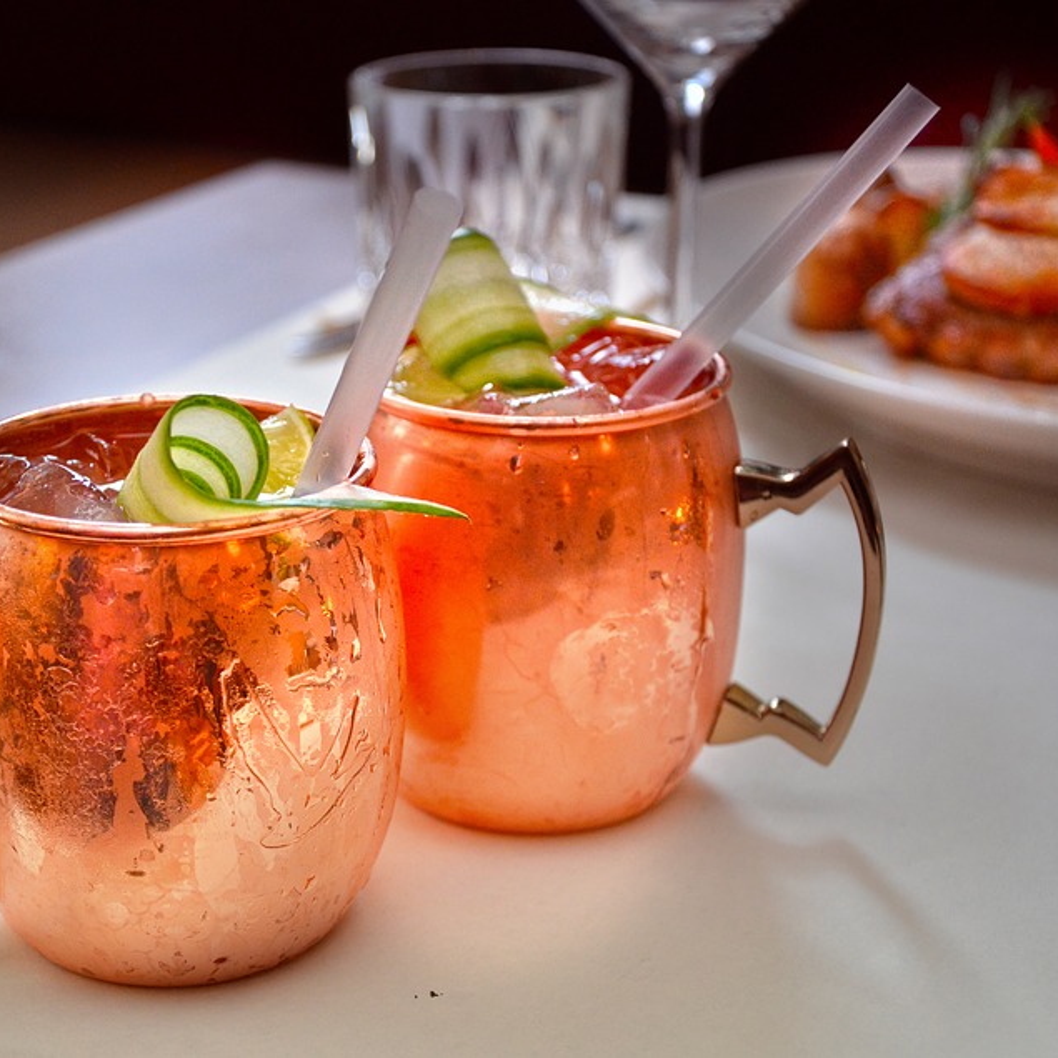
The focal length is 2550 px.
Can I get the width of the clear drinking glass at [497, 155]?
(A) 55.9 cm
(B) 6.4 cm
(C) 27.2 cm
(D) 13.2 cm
B
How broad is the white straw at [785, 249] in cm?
0.7 cm
